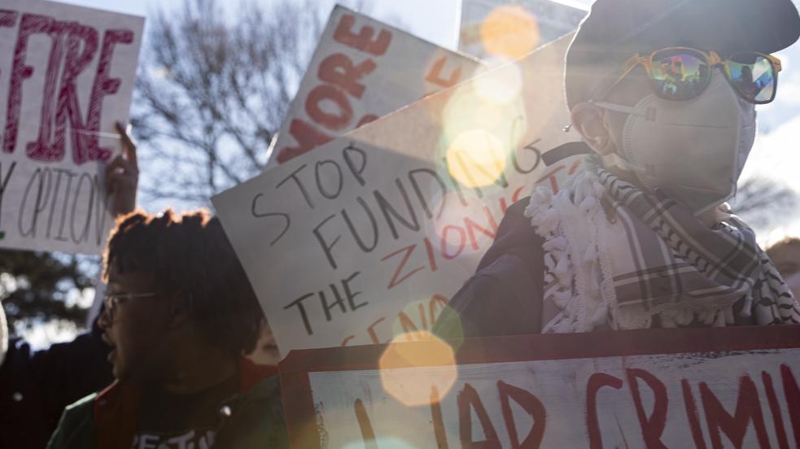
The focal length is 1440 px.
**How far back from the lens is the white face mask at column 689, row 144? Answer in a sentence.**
The estimated depth of the white face mask at column 689, row 144 from the camera is 1.37 metres.

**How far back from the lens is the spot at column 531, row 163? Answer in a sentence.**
The range from the camera to the spot at column 531, row 163 is 1.96 metres.

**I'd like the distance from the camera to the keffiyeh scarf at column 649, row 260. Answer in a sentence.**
The keffiyeh scarf at column 649, row 260 sits 1.32 metres from the camera.

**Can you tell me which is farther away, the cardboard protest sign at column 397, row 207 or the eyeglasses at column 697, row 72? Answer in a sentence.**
Of the cardboard protest sign at column 397, row 207 and the eyeglasses at column 697, row 72, the one farther from the camera is the cardboard protest sign.

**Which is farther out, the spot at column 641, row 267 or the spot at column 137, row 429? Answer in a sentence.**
Of the two, the spot at column 641, row 267 and the spot at column 137, row 429, the farther is the spot at column 137, row 429.

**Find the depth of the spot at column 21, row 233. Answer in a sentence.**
The spot at column 21, row 233 lies at roughly 2.65 metres from the camera.

